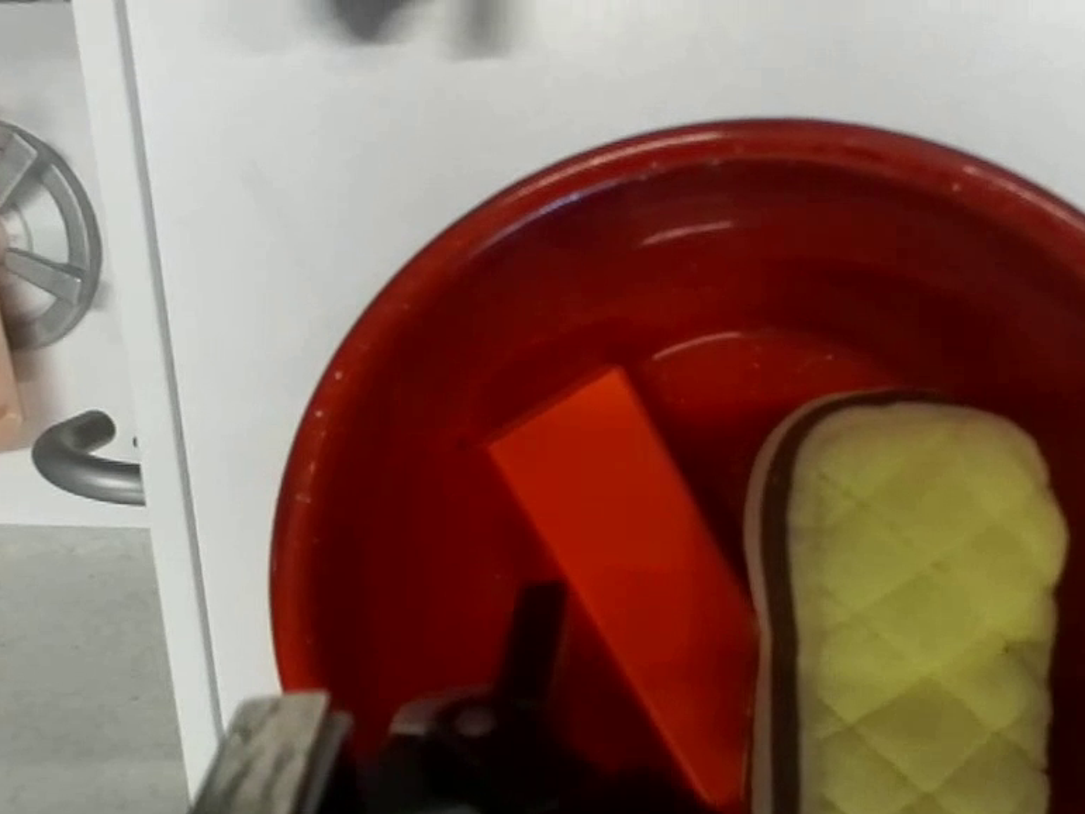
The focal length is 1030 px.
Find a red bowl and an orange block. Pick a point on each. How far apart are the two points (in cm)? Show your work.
Red bowl: pixel (787, 262), depth ≈ 18.3 cm
Orange block: pixel (587, 466), depth ≈ 19.0 cm
Offset across the image ≈ 5.1 cm
Depth offset = 19.0 − 18.3 = 0.7 cm
Distance = √(offset across the image² + depth offset²) = √(5.1² + 0.7²) = 5.1 cm
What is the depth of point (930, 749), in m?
0.155
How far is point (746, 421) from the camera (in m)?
0.202
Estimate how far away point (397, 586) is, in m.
0.191
